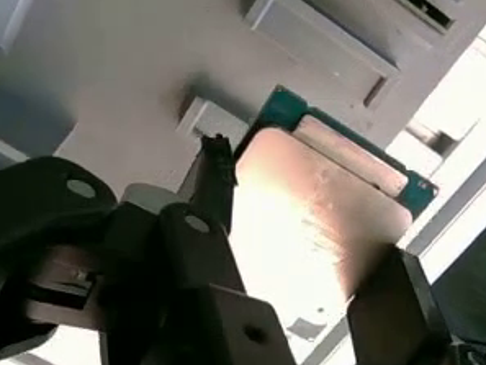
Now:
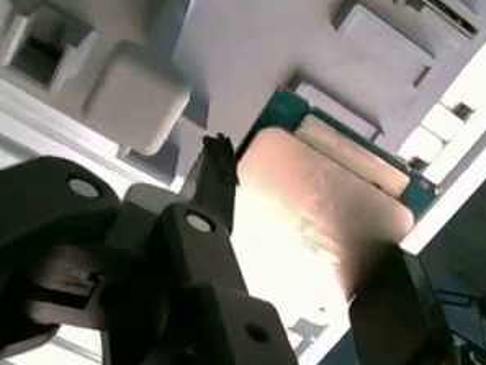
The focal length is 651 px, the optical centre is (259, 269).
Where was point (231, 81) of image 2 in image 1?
[102, 95]
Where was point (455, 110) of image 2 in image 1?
[431, 141]
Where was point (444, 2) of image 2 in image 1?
out of view
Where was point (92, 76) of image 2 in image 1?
out of view
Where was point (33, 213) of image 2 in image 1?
on the gripper
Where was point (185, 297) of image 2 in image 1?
on the gripper
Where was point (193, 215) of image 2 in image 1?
on the gripper
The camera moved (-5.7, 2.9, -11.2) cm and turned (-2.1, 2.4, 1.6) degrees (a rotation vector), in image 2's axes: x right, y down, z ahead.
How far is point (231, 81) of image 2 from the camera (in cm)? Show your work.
Same point in image 1: (102, 95)
Lens distortion: small
Without the rotation = (102, 95) rotated by (2.1, -2.4, -1.6) degrees = (66, 72)
Shift in x = 66 − 231 = -165 px
Pixels from centre = 66 − 259 = -193 px
Depth = (focal length × move right − pixels from centre × move ahead) ÷ shift = (651 × (-5.7) − (-193) × (-11.2)) ÷ (-165) = (-3710.7 − 2161.6) ÷ (-165) = -5872.3 ÷ (-165) = 35.6 cm
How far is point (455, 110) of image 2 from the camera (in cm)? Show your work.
Same point in image 1: (431, 141)
Lens distortion: small
Without the rotation = (431, 141) rotated by (2.1, -2.4, -1.6) degrees = (399, 113)
Shift in x = 399 − 455 = -56 px
Pixels from centre = 399 − 259 = 140 px
Depth = (focal length × move right − pixels from centre × move ahead) ÷ shift = (651 × (-5.7) − 140 × (-11.2)) ÷ (-56) = (-3710.7 − (-1568)) ÷ (-56) = -2142.7 ÷ (-56) = 38.3 cm
